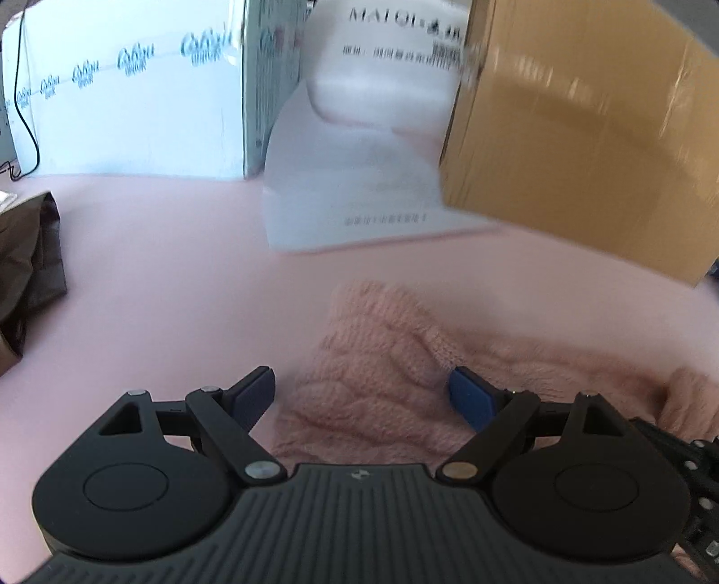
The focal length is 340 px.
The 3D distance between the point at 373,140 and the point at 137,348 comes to 38.1 cm.
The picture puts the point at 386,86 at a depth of 39.5 cm.
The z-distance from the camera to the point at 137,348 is 16.4 cm.
